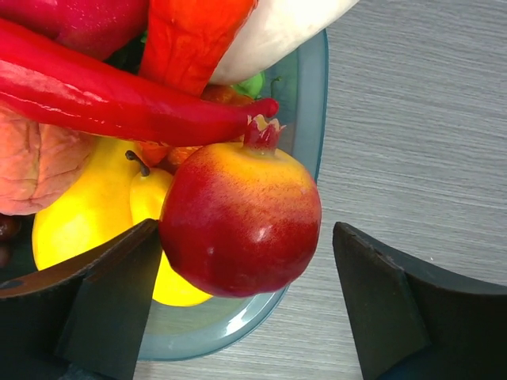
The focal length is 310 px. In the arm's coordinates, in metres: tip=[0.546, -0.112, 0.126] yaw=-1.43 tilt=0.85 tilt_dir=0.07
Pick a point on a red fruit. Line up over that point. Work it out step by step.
Red fruit: pixel (242, 213)
Going straight down, the gripper lands at: (247, 229)
Gap right in the image ~ -0.004 m
Gap up in the image ~ 0.012 m
Image right, in the arm's axes = (cos(yaw), sin(yaw)) = (cos(-1.43), sin(-1.43)) = (0.140, -0.990)
Image up, in the arm's axes = (-sin(yaw), cos(yaw)) = (0.990, 0.140)
Move = gap right * image right + gap up * image up = -0.004 * (0.140, -0.990) + 0.012 * (0.990, 0.140) = (0.011, 0.006) m
Goal = tip + move = (0.546, -0.112) + (0.011, 0.006) = (0.557, -0.106) m
Length of the move = sqrt(0.011**2 + 0.006**2) = 0.013 m
Already lined up (within 0.02 m)? 0.013 < 0.02, so yes
